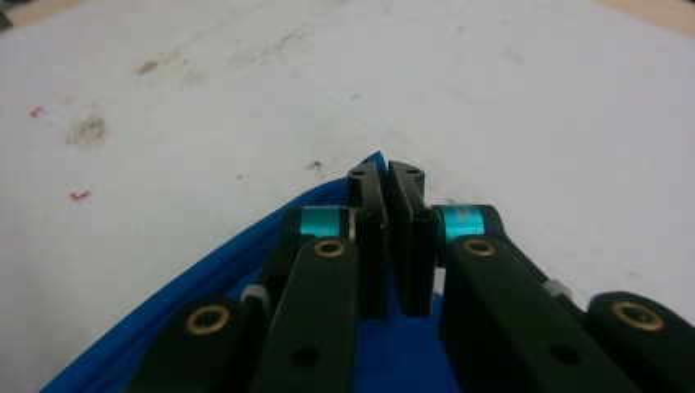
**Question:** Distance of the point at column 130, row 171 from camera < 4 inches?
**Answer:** Nope

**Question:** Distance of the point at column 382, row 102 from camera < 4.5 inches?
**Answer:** Nope

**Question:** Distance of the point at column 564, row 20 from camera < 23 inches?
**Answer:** Yep

